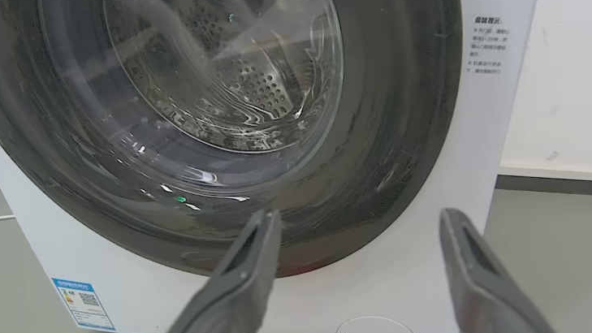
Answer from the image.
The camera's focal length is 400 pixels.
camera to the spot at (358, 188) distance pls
Roughly 387 millimeters
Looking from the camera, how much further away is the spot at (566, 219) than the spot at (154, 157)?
Roughly 380 millimeters
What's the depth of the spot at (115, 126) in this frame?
Roughly 493 millimeters
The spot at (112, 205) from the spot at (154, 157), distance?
Roughly 74 millimeters
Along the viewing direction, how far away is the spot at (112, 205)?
Roughly 499 millimeters
